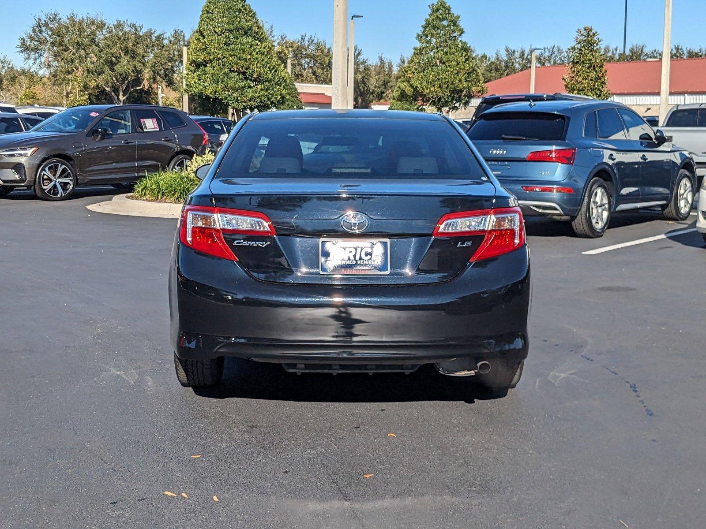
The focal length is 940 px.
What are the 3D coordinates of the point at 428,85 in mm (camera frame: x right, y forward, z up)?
(4181, 52312, 9944)

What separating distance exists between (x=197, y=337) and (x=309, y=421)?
0.74 metres

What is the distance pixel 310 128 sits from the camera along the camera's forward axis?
5508 millimetres

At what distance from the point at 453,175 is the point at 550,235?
303 inches

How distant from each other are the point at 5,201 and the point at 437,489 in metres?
14.7

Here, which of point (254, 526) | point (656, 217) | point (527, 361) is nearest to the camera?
point (254, 526)

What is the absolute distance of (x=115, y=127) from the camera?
17734 mm

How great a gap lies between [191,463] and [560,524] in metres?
1.64

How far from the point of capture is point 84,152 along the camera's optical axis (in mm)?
17000

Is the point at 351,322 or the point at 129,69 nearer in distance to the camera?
the point at 351,322

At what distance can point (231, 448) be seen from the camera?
439 cm

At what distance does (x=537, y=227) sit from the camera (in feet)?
43.7

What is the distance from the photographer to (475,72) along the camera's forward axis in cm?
5388

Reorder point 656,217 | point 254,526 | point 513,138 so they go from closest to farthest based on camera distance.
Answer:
1. point 254,526
2. point 513,138
3. point 656,217

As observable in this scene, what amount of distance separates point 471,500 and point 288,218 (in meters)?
1.54

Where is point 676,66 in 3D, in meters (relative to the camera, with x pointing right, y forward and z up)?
(22.23, 64.75, 13.64)

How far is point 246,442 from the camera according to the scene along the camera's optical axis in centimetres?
449

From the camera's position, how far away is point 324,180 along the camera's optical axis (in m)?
4.73

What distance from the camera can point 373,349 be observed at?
440cm

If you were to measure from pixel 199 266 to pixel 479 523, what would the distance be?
6.03ft

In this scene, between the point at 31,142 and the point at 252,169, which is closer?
the point at 252,169

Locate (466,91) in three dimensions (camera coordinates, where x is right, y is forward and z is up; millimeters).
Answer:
(6421, 53406, 9851)

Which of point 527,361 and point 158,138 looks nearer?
point 527,361
